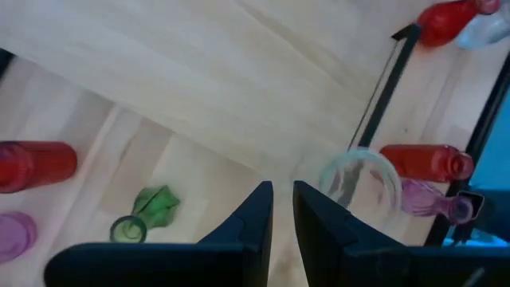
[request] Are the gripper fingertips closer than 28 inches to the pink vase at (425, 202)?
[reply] Yep
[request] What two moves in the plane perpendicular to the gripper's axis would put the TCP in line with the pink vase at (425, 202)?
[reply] Right by 9.4 inches and down by 6.0 inches
